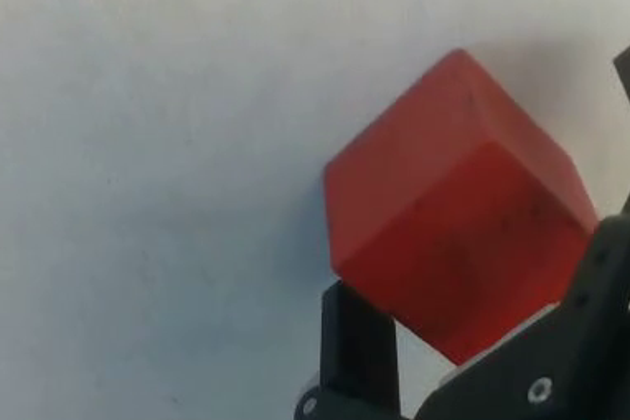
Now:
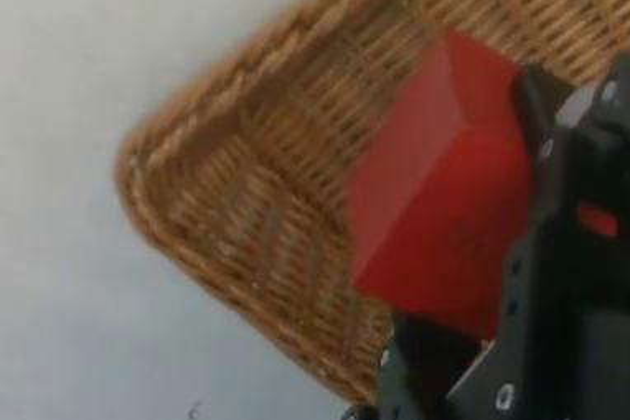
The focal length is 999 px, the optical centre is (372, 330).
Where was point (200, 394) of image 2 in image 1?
out of view
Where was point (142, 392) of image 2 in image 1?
out of view
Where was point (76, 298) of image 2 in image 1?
out of view
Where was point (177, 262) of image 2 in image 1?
out of view
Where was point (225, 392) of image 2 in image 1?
out of view
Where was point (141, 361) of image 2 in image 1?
out of view
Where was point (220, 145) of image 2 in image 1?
out of view
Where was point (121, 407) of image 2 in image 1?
out of view
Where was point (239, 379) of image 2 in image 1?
out of view
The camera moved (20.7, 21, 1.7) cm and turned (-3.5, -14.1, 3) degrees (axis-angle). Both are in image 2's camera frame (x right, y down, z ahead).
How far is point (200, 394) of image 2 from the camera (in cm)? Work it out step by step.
Same point in image 1: out of view, so can't triangulate
Depth ≈ 51.0 cm
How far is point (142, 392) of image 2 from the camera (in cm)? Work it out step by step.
Same point in image 1: out of view, so can't triangulate
Depth ≈ 51.3 cm
